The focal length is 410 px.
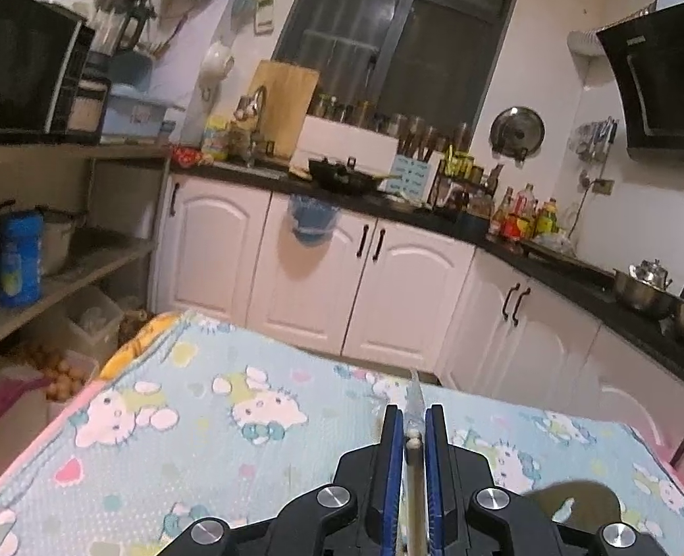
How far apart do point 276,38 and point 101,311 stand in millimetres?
1516

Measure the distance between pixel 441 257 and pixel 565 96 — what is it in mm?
1305

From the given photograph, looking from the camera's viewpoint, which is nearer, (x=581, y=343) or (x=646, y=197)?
(x=581, y=343)

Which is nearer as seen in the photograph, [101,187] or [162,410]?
[162,410]

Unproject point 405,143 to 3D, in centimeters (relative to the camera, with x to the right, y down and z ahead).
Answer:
(30.0, -68.5, 197.2)

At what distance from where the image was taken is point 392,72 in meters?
1.966

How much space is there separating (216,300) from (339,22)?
1.610m

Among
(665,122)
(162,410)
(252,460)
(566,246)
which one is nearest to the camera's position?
(252,460)

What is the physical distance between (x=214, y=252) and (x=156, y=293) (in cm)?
30.7

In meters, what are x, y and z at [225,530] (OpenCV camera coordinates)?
(-0.024, 0.046, 0.064)

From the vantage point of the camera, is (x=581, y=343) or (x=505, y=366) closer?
(x=581, y=343)

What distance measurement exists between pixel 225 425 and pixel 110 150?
3.033 ft

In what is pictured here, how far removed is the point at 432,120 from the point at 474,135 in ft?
0.761

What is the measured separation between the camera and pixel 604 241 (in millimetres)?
1478

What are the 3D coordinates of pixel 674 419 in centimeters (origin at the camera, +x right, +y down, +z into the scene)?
(55.1, 22.8, 48.0)

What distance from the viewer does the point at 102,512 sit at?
8.82 inches

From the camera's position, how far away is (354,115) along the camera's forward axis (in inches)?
77.27

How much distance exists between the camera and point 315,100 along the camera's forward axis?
1.942 meters

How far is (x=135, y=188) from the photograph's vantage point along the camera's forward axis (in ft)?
4.604

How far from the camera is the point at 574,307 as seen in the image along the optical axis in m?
0.862

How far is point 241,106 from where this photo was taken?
1.571m

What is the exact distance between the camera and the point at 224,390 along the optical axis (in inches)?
16.68

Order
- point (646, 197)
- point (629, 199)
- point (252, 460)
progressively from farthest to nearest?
1. point (629, 199)
2. point (646, 197)
3. point (252, 460)
